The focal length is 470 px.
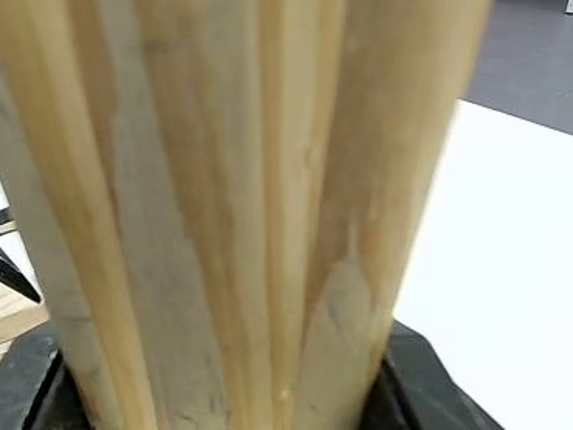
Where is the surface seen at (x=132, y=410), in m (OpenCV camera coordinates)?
(-0.022, 0.028, 0.063)

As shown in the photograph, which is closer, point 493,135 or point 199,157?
point 199,157

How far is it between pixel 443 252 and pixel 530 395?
111 millimetres

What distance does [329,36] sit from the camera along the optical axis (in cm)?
4.9

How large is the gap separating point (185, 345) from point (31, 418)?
0.021 metres

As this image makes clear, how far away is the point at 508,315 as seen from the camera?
0.272 meters

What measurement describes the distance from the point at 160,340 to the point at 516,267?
0.954ft

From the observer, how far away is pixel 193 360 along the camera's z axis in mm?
60

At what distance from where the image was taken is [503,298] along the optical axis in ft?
0.928

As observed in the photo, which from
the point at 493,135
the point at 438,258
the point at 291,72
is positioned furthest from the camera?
the point at 493,135

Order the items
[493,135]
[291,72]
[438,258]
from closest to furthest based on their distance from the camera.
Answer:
[291,72]
[438,258]
[493,135]

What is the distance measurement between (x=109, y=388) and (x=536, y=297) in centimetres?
27.7

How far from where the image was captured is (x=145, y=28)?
0.046 metres

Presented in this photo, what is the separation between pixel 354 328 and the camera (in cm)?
6.0

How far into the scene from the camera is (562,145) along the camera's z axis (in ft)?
1.393

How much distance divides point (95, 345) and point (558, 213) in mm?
355

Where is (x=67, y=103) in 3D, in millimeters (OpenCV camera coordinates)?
(-22, -11, 48)

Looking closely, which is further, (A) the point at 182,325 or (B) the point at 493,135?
(B) the point at 493,135

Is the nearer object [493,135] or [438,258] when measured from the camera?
[438,258]

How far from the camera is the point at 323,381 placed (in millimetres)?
63

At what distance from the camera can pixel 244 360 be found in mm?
60

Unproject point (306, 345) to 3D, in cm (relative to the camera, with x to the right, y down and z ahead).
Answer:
(0.3, 1.7, 6.0)
